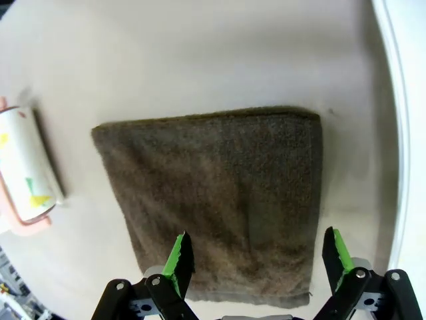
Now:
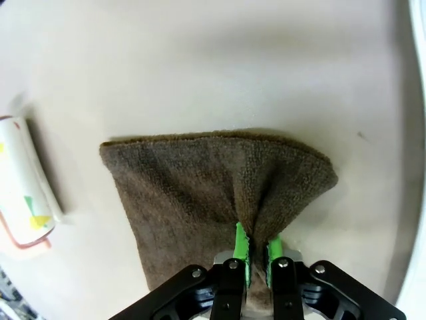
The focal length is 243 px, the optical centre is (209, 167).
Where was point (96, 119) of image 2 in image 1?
[92, 106]
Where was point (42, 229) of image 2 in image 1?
[41, 207]
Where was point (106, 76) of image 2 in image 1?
[100, 68]
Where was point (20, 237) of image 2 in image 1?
[23, 215]
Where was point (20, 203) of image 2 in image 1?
[22, 184]
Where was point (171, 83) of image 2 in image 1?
[154, 71]
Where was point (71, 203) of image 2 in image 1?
[71, 186]
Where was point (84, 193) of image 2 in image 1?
[82, 175]
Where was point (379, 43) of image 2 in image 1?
[346, 23]
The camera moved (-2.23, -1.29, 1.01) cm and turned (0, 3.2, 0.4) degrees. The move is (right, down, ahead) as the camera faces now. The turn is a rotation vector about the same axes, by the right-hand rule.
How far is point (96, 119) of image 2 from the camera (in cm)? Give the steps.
In image 1: (92, 106)
Lens distortion: too large to triangulate
Estimated depth ≈ 15.7 cm
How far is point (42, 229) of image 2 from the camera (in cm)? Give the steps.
In image 1: (41, 207)
Lens distortion: too large to triangulate
Estimated depth ≈ 16.6 cm
